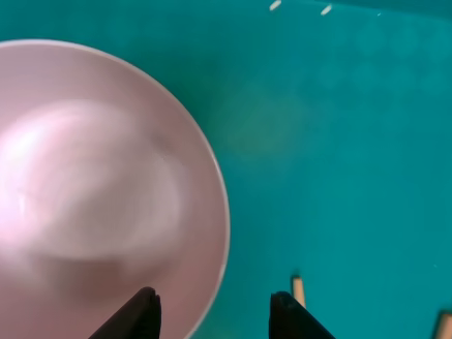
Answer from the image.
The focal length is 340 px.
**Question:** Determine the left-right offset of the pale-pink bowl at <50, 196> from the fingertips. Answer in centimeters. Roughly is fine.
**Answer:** 7 cm to the left

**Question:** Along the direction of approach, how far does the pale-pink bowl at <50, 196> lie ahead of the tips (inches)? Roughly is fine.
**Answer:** 2 in

